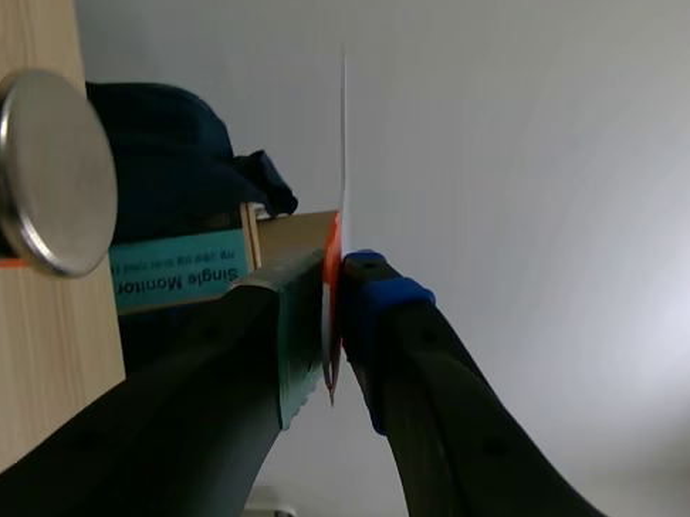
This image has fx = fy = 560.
Operator: In this picture, how far from the camera is the spot at (x=112, y=216) (m)? A rough figure will do. Number only.
Robot: 0.16
Operator: In this picture, how far from the camera is the spot at (x=426, y=158) (m)? A rough figure will do. Number only.
Robot: 1.06
Operator: In this picture, how far from the camera is the spot at (x=172, y=458) (m)? A rough figure will do. Number only.
Robot: 0.07
Operator: In this picture, how far from the camera is the spot at (x=440, y=276) (m)? A rough figure will do. Number only.
Robot: 1.31
Operator: In this picture, how far from the camera is the spot at (x=344, y=496) (m)? A rough figure will do. Number only.
Robot: 2.22
Operator: In this picture, how far from the camera is the spot at (x=616, y=108) (m)? A rough figure will do. Number only.
Robot: 1.00
